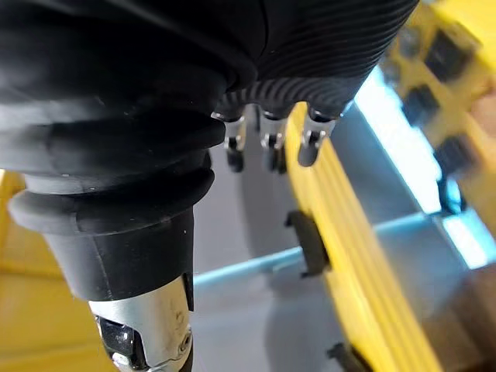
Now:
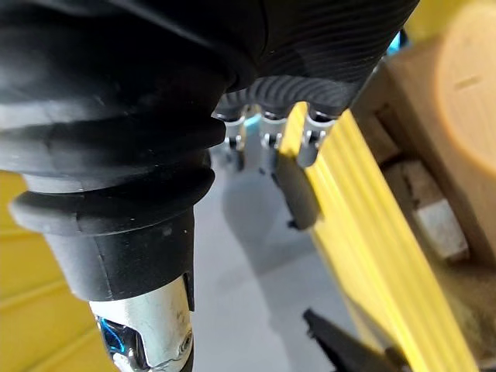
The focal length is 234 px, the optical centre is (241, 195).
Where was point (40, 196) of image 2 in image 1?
on the gripper
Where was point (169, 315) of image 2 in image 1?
on the gripper
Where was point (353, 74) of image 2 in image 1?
on the gripper
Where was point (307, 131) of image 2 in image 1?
on the gripper
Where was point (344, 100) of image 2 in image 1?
on the gripper
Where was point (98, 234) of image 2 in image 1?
on the gripper
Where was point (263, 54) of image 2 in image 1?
on the gripper
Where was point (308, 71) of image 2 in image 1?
on the gripper
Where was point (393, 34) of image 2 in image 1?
on the gripper
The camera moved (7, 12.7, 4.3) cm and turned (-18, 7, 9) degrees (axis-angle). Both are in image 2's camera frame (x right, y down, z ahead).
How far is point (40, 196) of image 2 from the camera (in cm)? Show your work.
In image 1: it moves with the camera, so can't triangulate
Depth by eye ~ 6.0 cm
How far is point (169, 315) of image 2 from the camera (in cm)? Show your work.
In image 1: it moves with the camera, so can't triangulate
Depth by eye ~ 8.7 cm
